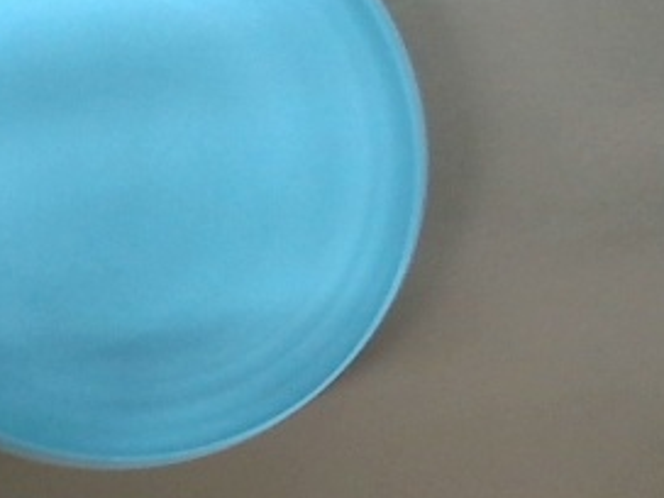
> Depth to the blue plate at pixel (106,152), please. In centimeters, please.
30.1 centimetres
> How far off is the spot at pixel (516,133) from whoever took this picture? In centimeters, please.
31.4 centimetres
> How far into the scene is the spot at pixel (364,189), counting from the camera? In centimeters, please.
31.0 centimetres
> How far does the camera sit from the spot at pixel (167,440)? In centimeters, please.
32.7 centimetres
> What's the depth of the spot at pixel (86,155) in this frame? In centimeters, please.
30.1 centimetres
